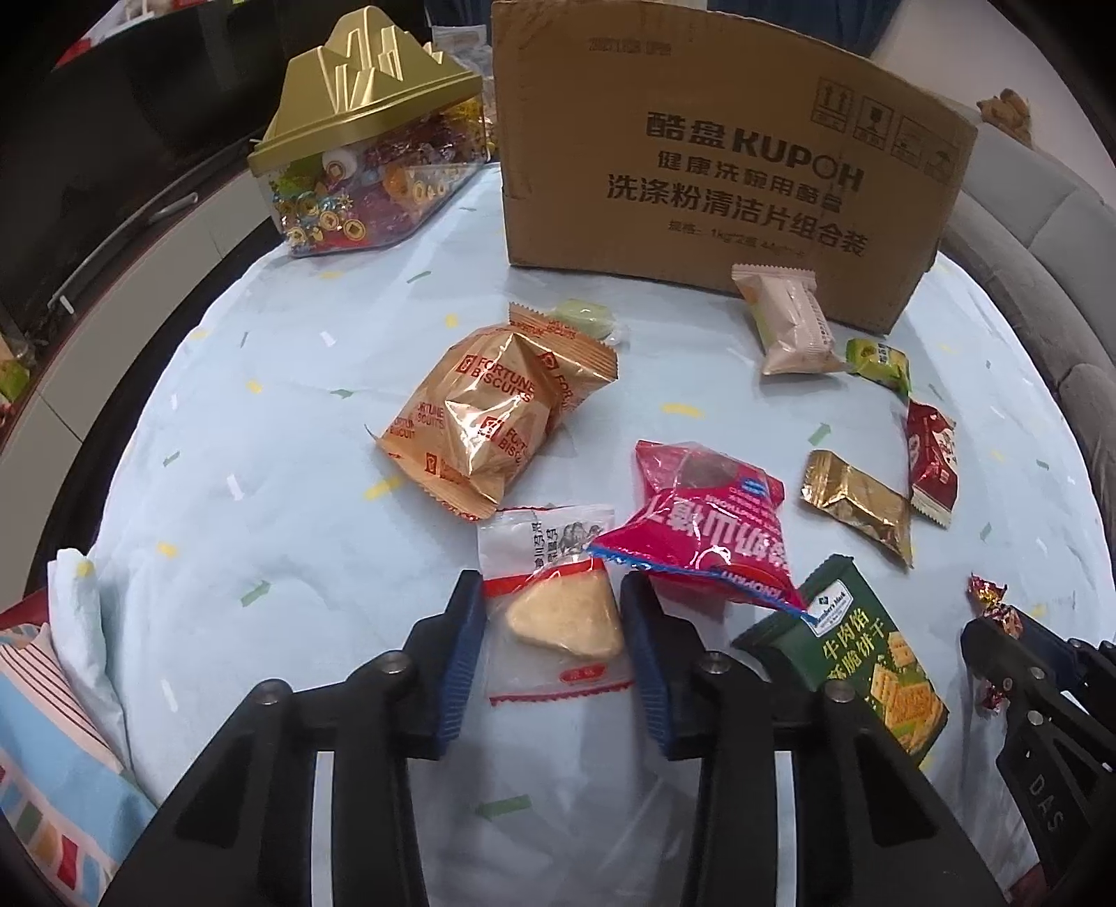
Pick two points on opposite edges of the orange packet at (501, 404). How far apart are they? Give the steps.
Physical span ≈ 4.4 cm
Opposite edges: (445, 353), (542, 441)
Apparent span = √((542 − 445)² + (441 − 353)²) = 131 px
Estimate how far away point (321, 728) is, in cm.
6.3
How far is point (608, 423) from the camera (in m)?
0.159
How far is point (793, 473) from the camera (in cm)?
14.6
